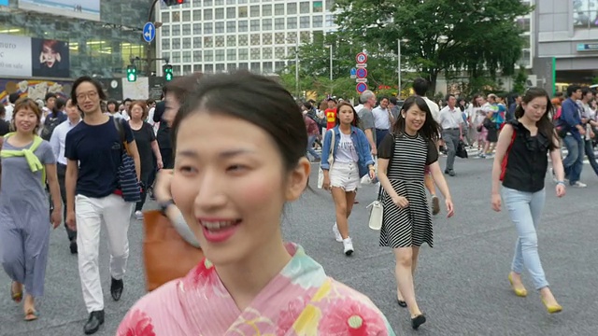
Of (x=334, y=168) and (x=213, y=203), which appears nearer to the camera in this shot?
(x=213, y=203)

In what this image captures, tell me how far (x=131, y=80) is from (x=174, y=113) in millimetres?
22232

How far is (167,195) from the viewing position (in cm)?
239

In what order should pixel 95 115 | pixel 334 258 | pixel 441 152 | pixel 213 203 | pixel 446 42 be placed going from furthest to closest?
1. pixel 446 42
2. pixel 441 152
3. pixel 334 258
4. pixel 95 115
5. pixel 213 203

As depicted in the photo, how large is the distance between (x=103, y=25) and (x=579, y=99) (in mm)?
50638

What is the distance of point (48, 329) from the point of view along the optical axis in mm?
5168

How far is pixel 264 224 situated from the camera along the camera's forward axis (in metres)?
1.38

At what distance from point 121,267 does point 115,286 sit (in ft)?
0.69

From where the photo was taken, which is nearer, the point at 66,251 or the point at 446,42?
the point at 66,251

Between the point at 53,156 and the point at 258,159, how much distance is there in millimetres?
4919

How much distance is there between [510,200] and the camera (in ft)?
18.9

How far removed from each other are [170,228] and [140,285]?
4.07 m

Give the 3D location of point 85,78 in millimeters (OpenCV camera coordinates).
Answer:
(-1613, -674, 5254)

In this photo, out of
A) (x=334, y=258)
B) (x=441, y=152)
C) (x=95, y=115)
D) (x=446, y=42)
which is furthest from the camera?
(x=446, y=42)

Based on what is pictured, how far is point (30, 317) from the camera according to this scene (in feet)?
17.8

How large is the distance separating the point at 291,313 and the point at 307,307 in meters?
0.03

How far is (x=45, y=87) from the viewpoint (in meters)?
45.4

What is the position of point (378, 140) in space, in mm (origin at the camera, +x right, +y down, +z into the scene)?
(1788, -617, 15570)

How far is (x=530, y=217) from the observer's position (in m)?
5.69

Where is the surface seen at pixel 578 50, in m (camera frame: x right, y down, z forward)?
(24.81, -10.40, 61.66)

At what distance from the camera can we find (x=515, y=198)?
5723 mm

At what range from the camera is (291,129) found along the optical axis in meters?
1.46

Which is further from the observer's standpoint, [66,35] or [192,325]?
[66,35]
